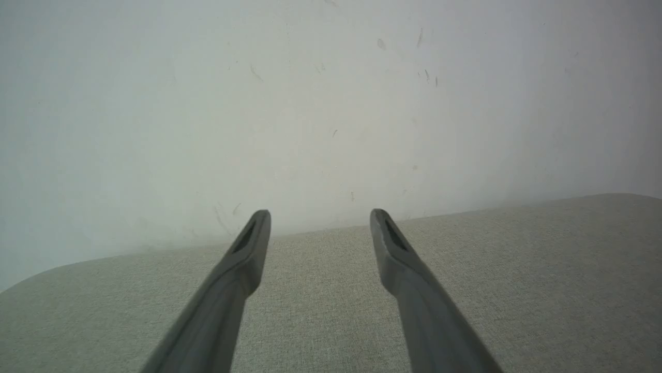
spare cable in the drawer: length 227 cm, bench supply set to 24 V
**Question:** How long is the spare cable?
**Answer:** The spare cable is 227 cm long.

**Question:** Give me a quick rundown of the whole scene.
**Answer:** Two dark gripper fingers reach up from the bottom edge over a plain grey-beige, fabric-like surface. Behind it is a pale wall with a few dark scuffs and scratches. Nothing is sitting between the fingers.

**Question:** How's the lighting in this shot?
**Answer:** It's fairly dim and soft, with the corners darker than the middle.

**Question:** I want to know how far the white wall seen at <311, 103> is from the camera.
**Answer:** 41.9 cm.

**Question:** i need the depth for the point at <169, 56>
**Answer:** That's 37.3 cm.

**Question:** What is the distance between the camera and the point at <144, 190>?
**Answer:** It's about 46.2 cm away.

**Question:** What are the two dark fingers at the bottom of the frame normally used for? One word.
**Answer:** Gripping

